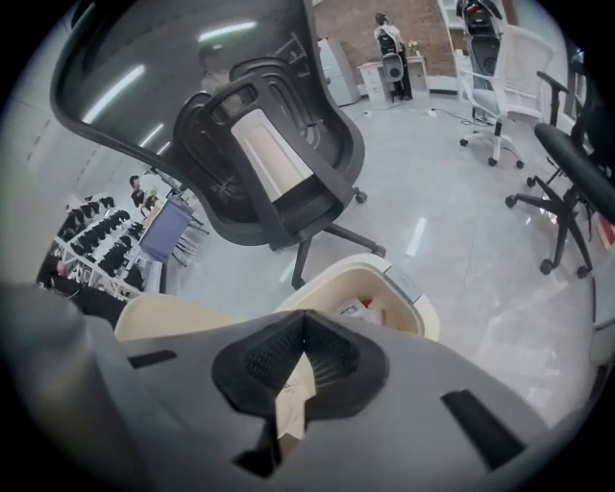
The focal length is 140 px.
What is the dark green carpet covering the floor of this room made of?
The floor isn't dark green carpet; it is a shiny, pale grey hard floor.
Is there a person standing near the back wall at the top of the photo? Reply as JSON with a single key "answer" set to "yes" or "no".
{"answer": "yes"}
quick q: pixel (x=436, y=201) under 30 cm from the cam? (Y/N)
N.
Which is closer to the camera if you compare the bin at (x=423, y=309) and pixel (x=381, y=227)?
bin at (x=423, y=309)
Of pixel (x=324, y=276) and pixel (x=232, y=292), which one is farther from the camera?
pixel (x=232, y=292)
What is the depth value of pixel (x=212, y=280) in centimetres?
121.1
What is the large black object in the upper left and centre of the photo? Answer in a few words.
An office chair
